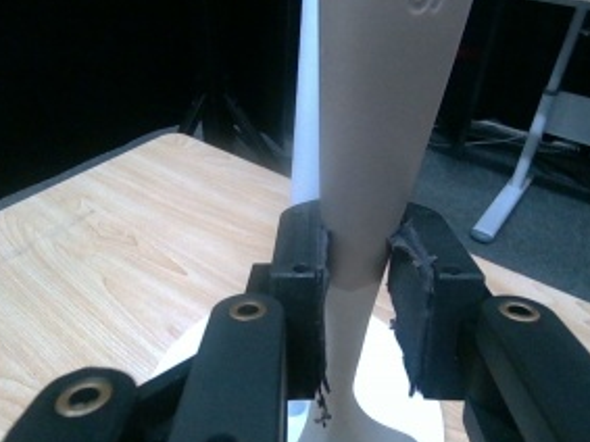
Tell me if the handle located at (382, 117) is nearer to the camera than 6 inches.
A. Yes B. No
A.
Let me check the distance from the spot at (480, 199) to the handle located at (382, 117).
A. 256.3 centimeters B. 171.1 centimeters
B.
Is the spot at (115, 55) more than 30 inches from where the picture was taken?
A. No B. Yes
B.
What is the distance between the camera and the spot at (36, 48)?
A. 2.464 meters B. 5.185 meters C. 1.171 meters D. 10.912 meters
C.
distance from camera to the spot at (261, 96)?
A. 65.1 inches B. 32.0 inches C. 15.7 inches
A.
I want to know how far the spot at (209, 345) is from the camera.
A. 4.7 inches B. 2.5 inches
B.
